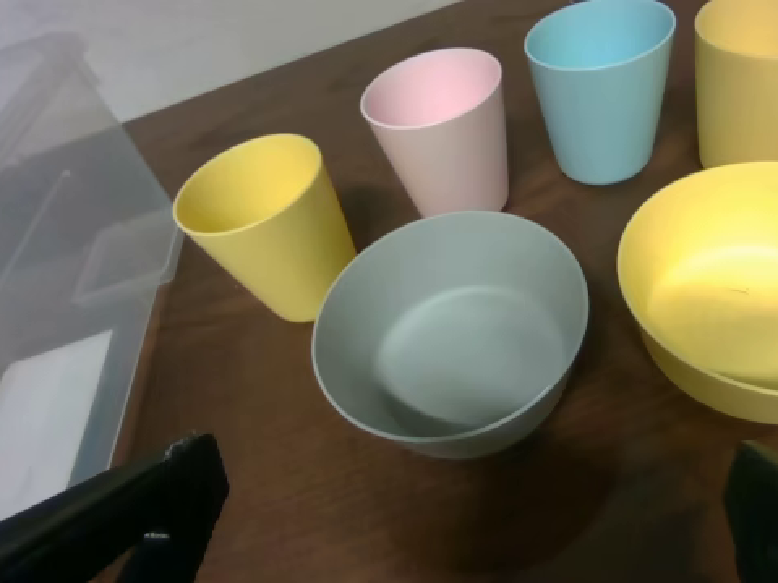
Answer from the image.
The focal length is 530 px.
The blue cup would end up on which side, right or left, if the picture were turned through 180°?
left
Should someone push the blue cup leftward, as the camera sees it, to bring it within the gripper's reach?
yes
